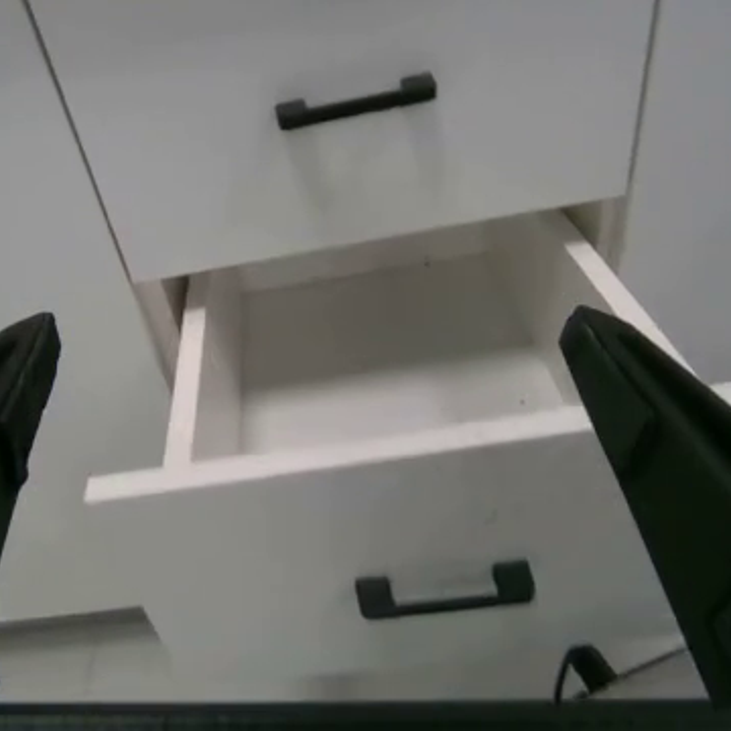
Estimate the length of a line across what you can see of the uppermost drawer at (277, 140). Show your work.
Actual span ≈ 38.3 cm
Edge pixels: (82, 140), (632, 140)
Apparent span = 632 − 82 = 550 px
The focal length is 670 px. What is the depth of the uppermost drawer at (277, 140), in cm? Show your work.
Depth = focal length × actual span / apparent span = 670 × 38.3 / 550 = 46.7 cm
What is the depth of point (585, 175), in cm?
47.5
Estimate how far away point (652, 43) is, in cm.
42.3
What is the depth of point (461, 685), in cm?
75.6
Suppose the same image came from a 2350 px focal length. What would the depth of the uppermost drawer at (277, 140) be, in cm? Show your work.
Depth = focal length × actual span / apparent span = 2350 × 38.3 / 550 = 163.6 cm
